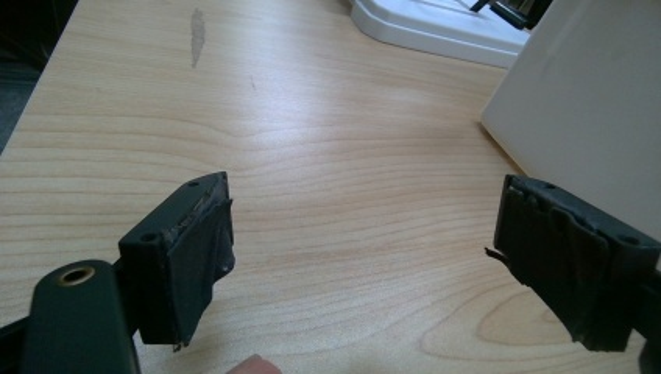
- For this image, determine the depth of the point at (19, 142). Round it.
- Around 13 cm.
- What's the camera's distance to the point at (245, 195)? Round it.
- 14 cm, roughly.
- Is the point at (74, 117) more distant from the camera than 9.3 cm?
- yes
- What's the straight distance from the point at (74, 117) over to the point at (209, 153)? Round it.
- Roughly 6 cm in a straight line.
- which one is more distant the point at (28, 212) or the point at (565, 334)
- The point at (565, 334) is the farther one.
